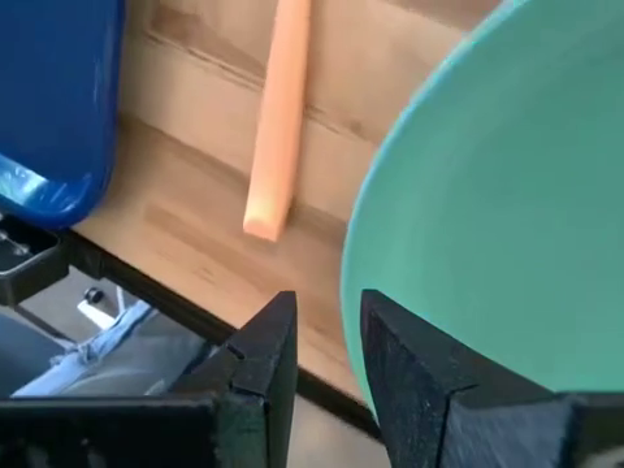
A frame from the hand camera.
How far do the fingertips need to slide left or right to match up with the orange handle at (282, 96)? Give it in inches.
0.6 in left, more or less.

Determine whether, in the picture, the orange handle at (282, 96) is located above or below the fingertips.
The orange handle at (282, 96) appears above the fingertips in the picture.

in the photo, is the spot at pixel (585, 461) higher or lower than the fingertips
The spot at pixel (585, 461) is lower in the photo.

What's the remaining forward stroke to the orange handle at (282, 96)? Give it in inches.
Approximately 3.5 in.

